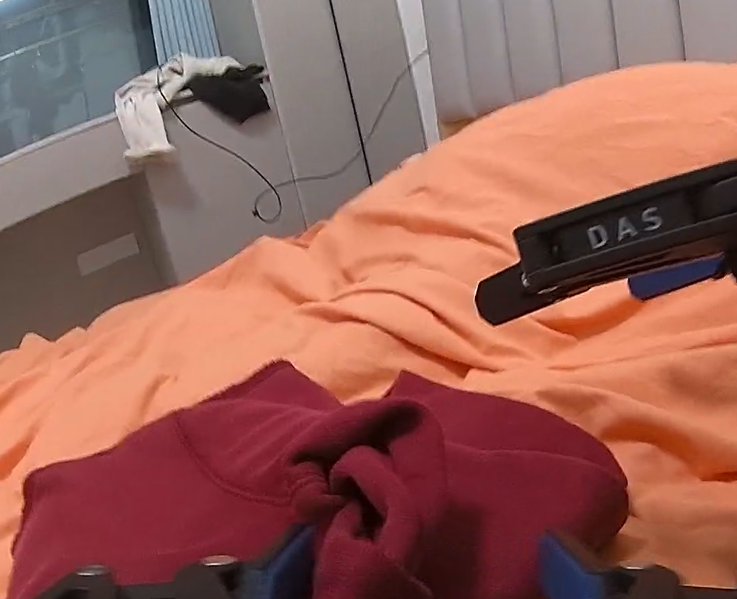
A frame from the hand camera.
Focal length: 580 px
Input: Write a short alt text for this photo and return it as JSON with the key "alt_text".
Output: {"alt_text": "A garment lying on rumpled bedding, with black gripper parts in view and a cable hanging near the wall"}
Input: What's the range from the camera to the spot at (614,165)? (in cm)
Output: 52.6 cm
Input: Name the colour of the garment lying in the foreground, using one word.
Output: Maroon
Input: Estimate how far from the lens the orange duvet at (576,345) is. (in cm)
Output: 40.8 cm
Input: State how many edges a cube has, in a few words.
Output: Twelve edges
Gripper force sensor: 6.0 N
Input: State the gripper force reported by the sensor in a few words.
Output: 6.0 N
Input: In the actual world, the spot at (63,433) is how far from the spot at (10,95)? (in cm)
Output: 239.8 cm
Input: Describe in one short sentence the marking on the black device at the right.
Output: It has the letters DAS on it in a light colour.
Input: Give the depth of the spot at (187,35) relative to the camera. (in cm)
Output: 211.2 cm
